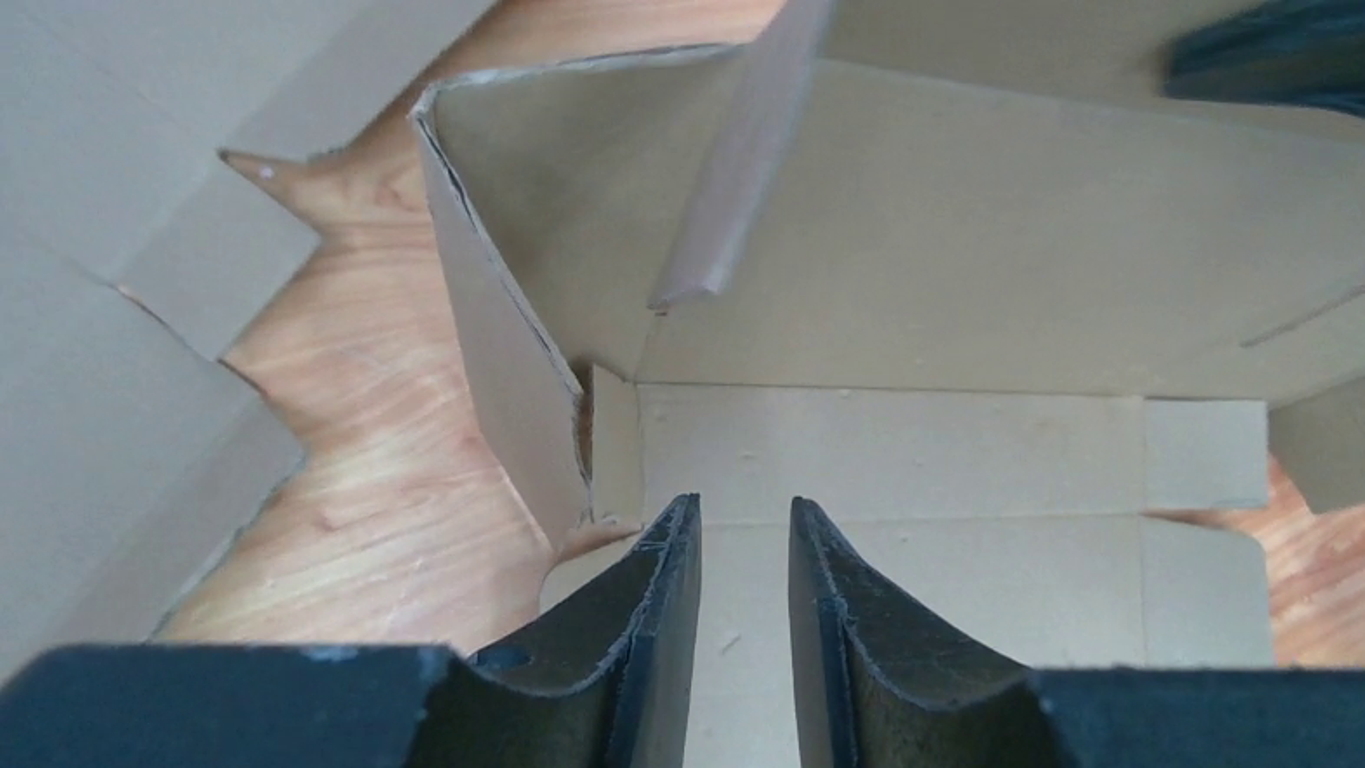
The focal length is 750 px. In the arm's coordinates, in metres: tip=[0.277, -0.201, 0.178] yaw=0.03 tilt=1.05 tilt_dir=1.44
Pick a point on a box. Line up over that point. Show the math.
Box: at (155, 251)
Going straight down, the gripper lands at: (638, 518)
Error right in the image ≈ -0.174 m
Error up in the image ≈ 0.091 m
Image right, in the arm's axes = (cos(yaw), sin(yaw)) = (cos(0.03), sin(0.03)) = (1.000, 0.030)
Image up, in the arm's axes = (-sin(yaw), cos(yaw)) = (-0.030, 1.000)
Move = error right * image right + error up * image up = -0.174 * (1.000, 0.030) + 0.091 * (-0.030, 1.000) = (-0.177, 0.086) m
Target = tip + move = (0.277, -0.201) + (-0.177, 0.086) = (0.100, -0.115) m
Distance to move = sqrt((-0.177)^2 + 0.086^2) = 0.197 m
Lined up already (within 0.02 m)? 0.197 >= 0.02, so no
